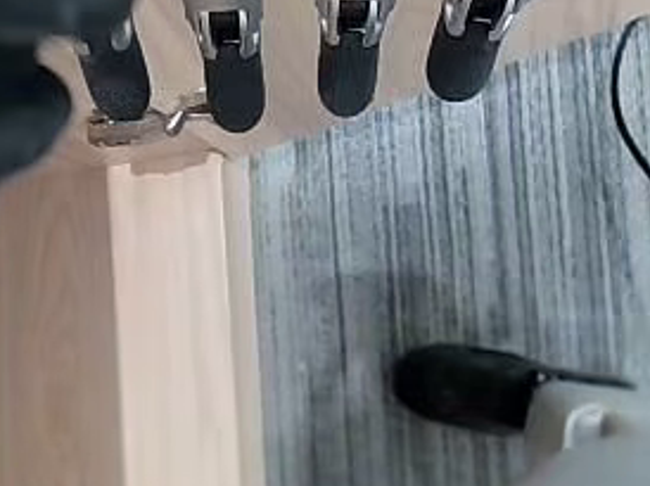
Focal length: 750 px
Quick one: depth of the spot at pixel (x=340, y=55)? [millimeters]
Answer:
Approximately 180 mm.
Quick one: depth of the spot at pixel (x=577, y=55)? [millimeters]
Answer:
Approximately 636 mm.
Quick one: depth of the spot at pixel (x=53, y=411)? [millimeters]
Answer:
Approximately 624 mm.
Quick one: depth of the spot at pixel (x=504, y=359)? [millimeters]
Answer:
Approximately 604 mm.
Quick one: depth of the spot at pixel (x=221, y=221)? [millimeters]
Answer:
Approximately 612 mm.
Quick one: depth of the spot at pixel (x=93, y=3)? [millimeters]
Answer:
Approximately 67 mm.
